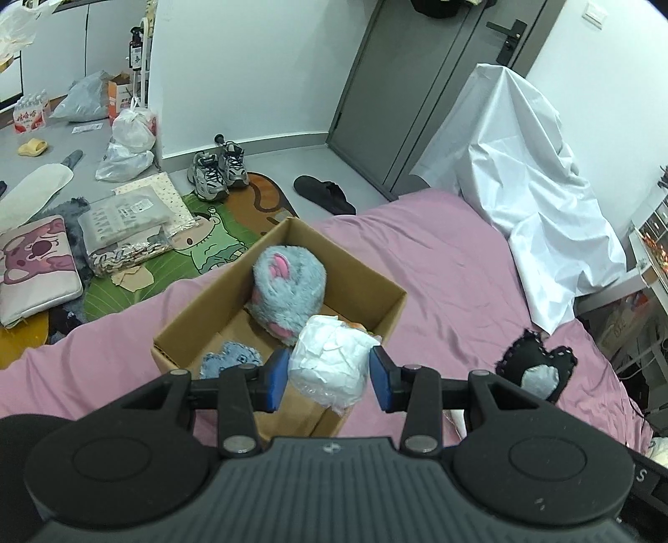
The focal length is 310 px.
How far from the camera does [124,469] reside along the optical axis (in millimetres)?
43

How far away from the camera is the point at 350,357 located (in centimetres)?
14.0

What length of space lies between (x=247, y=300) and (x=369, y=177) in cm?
128.0

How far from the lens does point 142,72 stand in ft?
2.930

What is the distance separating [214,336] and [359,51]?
4.849 ft

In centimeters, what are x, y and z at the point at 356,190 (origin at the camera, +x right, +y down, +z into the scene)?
(11.7, -40.8, 139.1)

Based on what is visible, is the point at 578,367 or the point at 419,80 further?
the point at 419,80

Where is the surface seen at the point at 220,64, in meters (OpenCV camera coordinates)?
(-0.414, -0.804, 0.907)

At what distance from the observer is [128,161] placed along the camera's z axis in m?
0.944

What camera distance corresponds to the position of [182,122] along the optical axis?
100.4 centimetres

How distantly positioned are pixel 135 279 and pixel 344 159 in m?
1.177

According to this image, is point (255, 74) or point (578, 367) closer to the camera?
point (578, 367)

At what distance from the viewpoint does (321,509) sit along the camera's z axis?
42 mm

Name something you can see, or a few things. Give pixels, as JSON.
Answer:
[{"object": "cardboard box", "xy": [388, 318]}]

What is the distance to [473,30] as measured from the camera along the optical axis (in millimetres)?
797

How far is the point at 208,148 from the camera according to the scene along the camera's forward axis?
3.781ft

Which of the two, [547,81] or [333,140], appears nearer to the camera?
[547,81]

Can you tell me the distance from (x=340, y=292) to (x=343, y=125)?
1.387m
